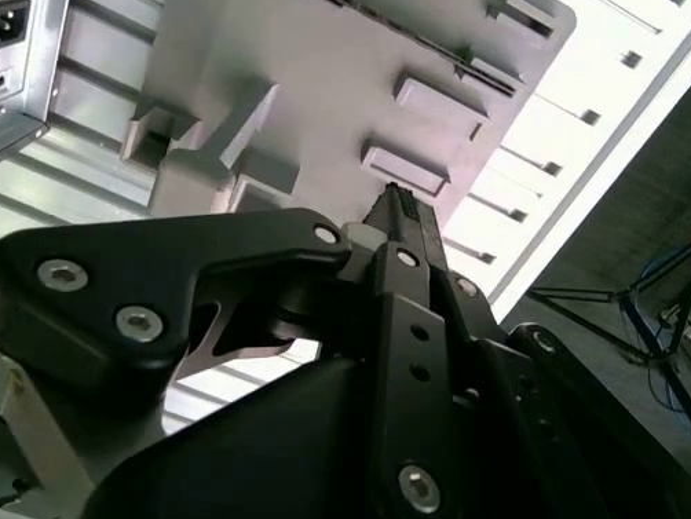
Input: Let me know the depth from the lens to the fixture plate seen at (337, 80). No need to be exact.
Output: It's roughly 33 cm from the lens.
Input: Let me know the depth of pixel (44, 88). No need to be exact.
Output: It's roughly 34 cm from the lens.
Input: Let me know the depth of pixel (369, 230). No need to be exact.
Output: It's roughly 14 cm from the lens.
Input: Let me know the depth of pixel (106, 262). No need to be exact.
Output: It's roughly 8 cm from the lens.
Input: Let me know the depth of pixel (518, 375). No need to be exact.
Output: It's roughly 10 cm from the lens.
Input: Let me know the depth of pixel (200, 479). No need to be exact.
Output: It's roughly 6 cm from the lens.
